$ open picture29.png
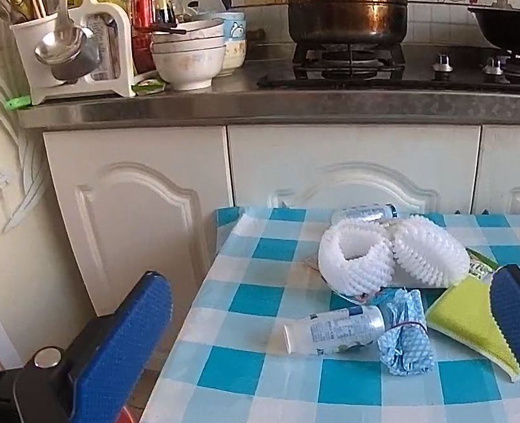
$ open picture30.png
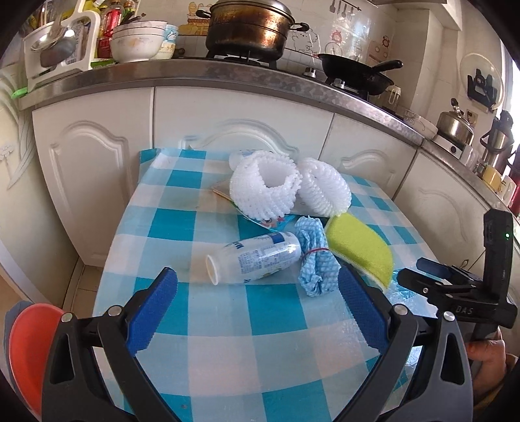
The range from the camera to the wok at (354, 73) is fifty centimetres.
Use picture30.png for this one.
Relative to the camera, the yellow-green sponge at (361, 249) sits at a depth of twenty-four centimetres.
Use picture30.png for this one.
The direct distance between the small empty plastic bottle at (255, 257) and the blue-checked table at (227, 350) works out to nine centimetres.
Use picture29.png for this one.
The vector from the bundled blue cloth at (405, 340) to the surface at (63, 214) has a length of seventy-two centimetres.
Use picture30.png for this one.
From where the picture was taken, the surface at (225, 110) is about thirty-seven centimetres away.
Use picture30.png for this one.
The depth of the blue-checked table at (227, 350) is fourteen centimetres.
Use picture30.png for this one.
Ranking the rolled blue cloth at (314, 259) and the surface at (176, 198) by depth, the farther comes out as the surface at (176, 198).
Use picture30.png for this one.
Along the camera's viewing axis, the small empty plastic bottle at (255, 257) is eighteen centimetres out.
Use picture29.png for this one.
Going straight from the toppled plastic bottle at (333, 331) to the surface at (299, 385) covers six centimetres.
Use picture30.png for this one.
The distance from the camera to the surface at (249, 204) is twenty-two centimetres.
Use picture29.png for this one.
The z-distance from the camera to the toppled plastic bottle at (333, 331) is thirty-six centimetres.
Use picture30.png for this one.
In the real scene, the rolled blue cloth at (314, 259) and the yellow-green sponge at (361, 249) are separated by nine centimetres, point to point.
